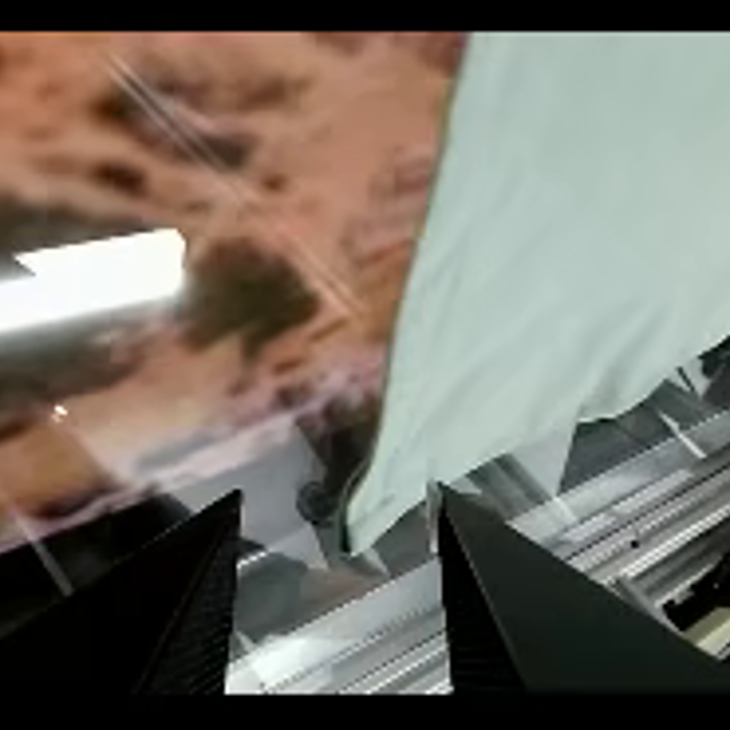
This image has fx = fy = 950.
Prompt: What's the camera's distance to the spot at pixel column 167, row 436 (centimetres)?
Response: It's roughly 21.7 centimetres from the lens.

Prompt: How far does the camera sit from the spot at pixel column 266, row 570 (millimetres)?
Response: Depth: 304 millimetres.

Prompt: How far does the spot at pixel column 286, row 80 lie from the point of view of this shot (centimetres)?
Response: Depth: 16.3 centimetres.

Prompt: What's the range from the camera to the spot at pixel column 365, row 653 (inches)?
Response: Somewhere near 15.9 inches.

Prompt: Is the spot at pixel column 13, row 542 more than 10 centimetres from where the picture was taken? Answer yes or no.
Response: Yes

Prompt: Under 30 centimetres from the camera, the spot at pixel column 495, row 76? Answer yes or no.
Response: Yes

